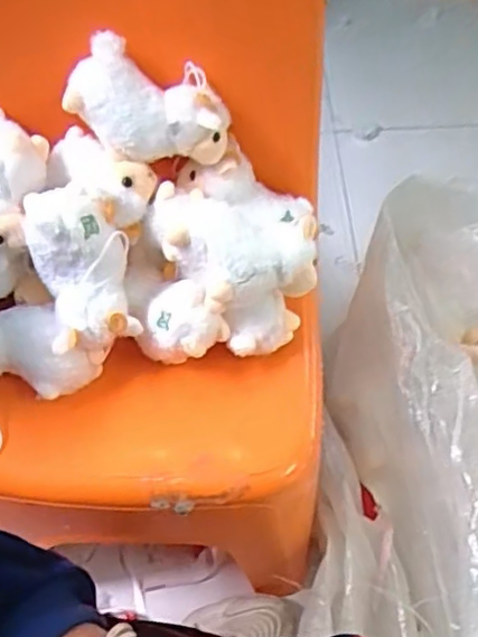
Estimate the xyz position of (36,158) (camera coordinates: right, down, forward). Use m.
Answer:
(-0.156, -0.120, 0.540)

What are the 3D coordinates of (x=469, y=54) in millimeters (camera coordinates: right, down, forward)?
(434, -490, 1407)

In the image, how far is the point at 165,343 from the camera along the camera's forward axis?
0.57m

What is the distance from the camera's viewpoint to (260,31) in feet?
2.20

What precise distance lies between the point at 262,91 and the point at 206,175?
0.19 m

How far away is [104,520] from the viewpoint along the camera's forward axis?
1.913ft

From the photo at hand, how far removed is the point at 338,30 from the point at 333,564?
107.0 centimetres

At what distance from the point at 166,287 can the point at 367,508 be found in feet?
1.18

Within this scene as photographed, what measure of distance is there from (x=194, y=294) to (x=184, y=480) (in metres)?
0.15

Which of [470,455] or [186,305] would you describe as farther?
[470,455]

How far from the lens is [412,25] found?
139.6cm

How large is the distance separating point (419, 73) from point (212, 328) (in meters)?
1.04

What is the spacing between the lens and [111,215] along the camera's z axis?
0.56 metres

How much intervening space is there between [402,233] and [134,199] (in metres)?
0.37

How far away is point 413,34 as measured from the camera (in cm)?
139.6

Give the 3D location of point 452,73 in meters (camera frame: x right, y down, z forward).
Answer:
(0.410, -0.462, 1.426)

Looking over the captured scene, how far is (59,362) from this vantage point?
555mm

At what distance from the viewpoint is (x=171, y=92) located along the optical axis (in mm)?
570

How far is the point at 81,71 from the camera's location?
55.1 centimetres
